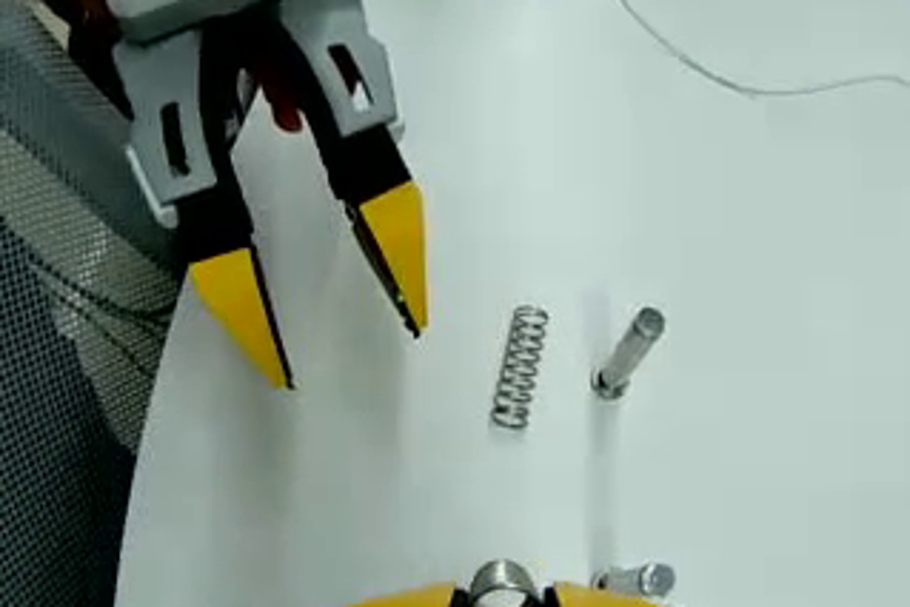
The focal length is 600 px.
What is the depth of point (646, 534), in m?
0.227
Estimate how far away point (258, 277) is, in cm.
17.5
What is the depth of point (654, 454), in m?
0.244
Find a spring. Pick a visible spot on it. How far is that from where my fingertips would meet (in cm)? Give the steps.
Where the fingertips would meet: pixel (524, 578), depth: about 12.5 cm
Spring: pixel (526, 343), depth: about 26.0 cm
Forward = object depth - fingertip depth = 26.0 - 12.5 = 13.5 cm
Right of the fingertips: about 0.4 cm
Down from the fingertips: about -4.5 cm
Total distance = sqrt(forward^2 + right^2 + down^2) = sqrt(13.5^2 + 0.4^2 + (-4.5)^2) = 14.2 cm
